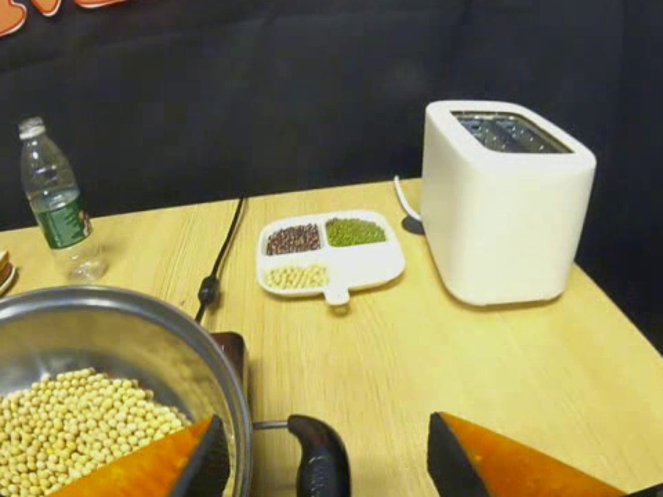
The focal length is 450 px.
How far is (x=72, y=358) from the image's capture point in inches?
10.81

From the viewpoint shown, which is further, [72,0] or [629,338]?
[72,0]

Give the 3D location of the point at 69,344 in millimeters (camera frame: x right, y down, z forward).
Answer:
(-189, 81, 274)

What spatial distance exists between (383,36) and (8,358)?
656 millimetres

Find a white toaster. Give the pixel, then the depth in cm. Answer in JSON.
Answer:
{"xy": [507, 205], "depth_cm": 31.9}

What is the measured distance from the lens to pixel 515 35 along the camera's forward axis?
0.600 meters

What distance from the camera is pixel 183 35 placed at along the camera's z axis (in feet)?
1.842

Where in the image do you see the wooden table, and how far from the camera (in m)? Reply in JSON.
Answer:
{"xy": [611, 376], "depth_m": 0.294}

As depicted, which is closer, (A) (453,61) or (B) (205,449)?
(B) (205,449)

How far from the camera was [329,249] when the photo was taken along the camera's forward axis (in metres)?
0.497

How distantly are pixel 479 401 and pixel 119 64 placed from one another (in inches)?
26.95

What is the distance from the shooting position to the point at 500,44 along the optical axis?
0.611 meters

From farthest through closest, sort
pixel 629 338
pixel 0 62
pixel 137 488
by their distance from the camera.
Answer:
1. pixel 0 62
2. pixel 629 338
3. pixel 137 488

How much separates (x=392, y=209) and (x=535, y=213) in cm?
28.0

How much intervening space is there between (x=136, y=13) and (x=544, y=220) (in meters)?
0.629

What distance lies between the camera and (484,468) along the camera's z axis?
105 mm

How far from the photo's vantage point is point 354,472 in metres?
0.261

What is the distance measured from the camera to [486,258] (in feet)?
1.171

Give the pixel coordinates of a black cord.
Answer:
(223, 258)

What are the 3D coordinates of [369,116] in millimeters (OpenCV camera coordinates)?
(61, -238, 675)
